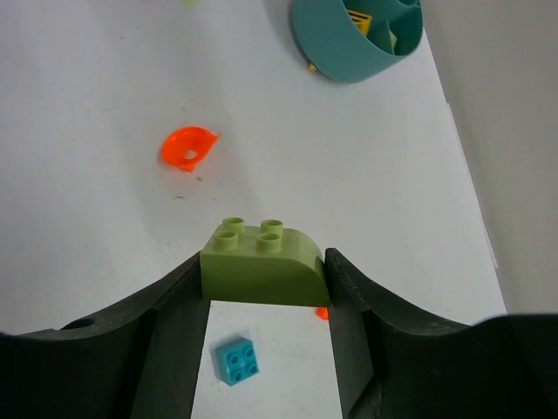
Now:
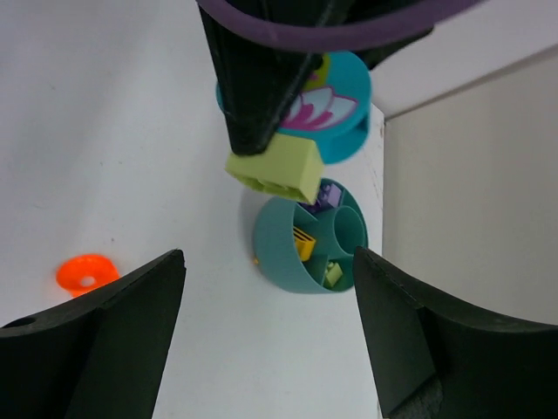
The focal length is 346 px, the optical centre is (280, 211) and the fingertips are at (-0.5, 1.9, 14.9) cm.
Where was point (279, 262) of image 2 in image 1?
[340, 54]
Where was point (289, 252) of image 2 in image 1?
[351, 36]
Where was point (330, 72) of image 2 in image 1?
out of view
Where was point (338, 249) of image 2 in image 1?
[398, 5]
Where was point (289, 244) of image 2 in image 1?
[348, 28]
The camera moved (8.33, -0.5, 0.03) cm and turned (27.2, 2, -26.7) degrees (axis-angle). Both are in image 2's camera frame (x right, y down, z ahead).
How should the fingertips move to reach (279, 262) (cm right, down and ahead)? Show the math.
Same point in image 1: (340, 54)
Lens distortion: small
Corrected for the turn = (340, 54) rotated by (-27.2, -2, 26.7) degrees = (347, 260)
Disparity in x = 347 − 279 = 68 px
Pixels from centre = 347 − 280 = 67 px
Depth = (focal length × move right − pixels from centre × move ahead) / disparity = (346 × 8.33 − 67 × 0.03) / 68 = (2882.18 − 2.01) / 68 = 2880.17 / 68 = 42.4 cm
Right of the camera = (x − centre x) × depth / focal length = (279 − 280) × 42.4 / 346 = -0.1 cm
Down from the camera = (y − centre y) × depth / focal length = (262 − 211) × 42.4 / 346 = 6.2 cm
Offset = (right, down, depth) − fingertips = (-0.1, 6.2, 42.4) − (-0.5, 1.9, 14.9) = (0.4, 4.3, 27.5) cm
Between the fingers? no
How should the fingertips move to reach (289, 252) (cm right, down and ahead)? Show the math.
Same point in image 1: (351, 36)
Lens distortion: small
Corrected for the turn = (351, 36) rotated by (-27.2, -2, 26.7) degrees = (361, 250)
Disparity in x = 361 − 289 = 72 px
Pixels from centre = 361 − 280 = 81 px
Depth = (focal length × move right − pixels from centre × move ahead) / disparity = (346 × 8.33 − 81 × 0.03) / 72 = (2882.18 − 2.43) / 72 = 2879.75 / 72 = 40.0 cm
Right of the camera = (x − centre x) × depth / focal length = (289 − 280) × 40.0 / 346 = 1.0 cm
Down from the camera = (y − centre y) × depth / focal length = (252 − 211) × 40.0 / 346 = 4.7 cm
Offset = (right, down, depth) − fingertips = (1.0, 4.7, 40.0) − (-0.5, 1.9, 14.9) = (1.5, 2.8, 25.1) cm
Between the fingers? no
